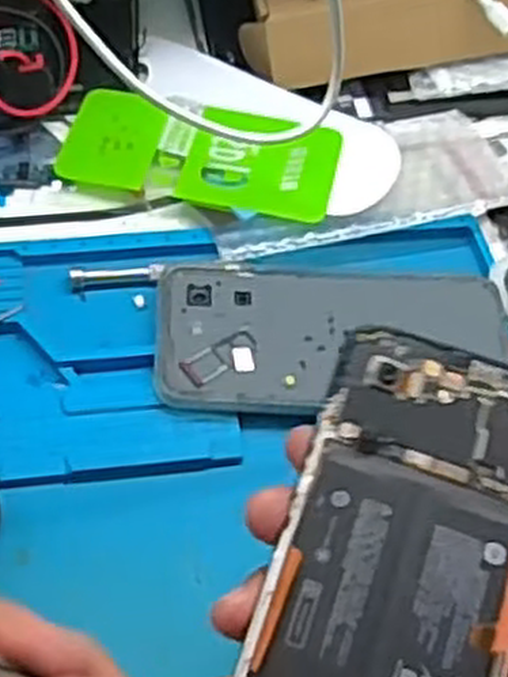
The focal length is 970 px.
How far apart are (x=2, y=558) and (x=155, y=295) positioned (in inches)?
5.96

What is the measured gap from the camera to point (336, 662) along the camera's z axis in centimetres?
31.8

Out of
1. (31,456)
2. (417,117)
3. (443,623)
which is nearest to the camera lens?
(443,623)

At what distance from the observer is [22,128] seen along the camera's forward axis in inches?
21.92

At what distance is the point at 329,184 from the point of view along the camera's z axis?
1.754 feet

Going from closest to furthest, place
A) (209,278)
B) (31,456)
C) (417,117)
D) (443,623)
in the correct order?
(443,623), (31,456), (209,278), (417,117)

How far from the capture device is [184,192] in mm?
532

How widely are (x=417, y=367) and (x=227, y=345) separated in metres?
0.15

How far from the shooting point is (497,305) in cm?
50.2

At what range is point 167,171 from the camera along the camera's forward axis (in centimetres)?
53.9

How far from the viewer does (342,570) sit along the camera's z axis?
0.33 meters

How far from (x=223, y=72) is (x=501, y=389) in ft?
1.08

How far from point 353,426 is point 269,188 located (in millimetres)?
227

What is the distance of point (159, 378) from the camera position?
46.4cm

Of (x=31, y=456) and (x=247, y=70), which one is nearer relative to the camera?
(x=31, y=456)

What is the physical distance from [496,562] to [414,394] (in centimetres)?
5.7

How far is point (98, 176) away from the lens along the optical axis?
54.0 centimetres

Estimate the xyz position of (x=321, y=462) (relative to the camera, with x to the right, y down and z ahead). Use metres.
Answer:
(0.022, 0.041, 0.335)

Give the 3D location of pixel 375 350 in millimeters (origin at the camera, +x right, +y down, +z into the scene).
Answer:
(42, 3, 345)

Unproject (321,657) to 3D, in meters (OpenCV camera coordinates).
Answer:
(0.020, 0.098, 0.318)

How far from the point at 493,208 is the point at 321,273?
0.11 meters

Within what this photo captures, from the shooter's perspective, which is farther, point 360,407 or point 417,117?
point 417,117

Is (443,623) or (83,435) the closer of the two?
(443,623)
